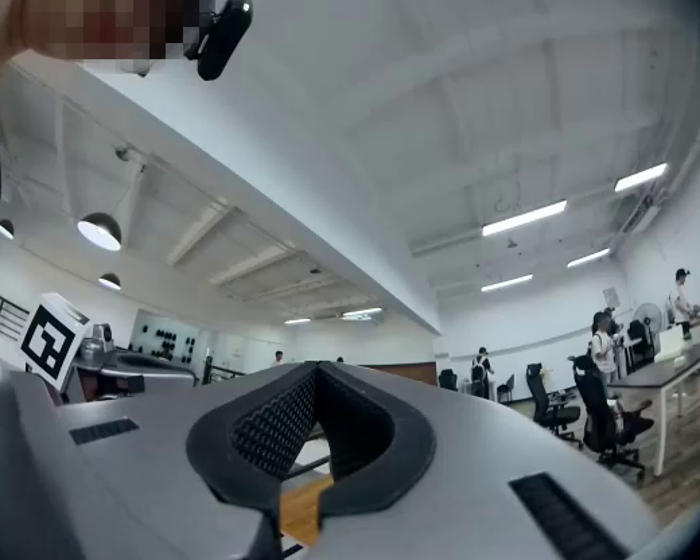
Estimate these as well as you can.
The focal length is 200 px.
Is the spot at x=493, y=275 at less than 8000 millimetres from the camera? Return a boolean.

true

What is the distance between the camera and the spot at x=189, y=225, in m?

That's 3.486 metres.

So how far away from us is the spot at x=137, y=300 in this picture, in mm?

4000 millimetres.

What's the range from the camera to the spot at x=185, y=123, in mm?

599 millimetres or so.

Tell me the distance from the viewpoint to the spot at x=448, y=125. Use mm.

The depth is 1948 millimetres.

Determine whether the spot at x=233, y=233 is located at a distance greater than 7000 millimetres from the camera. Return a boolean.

false

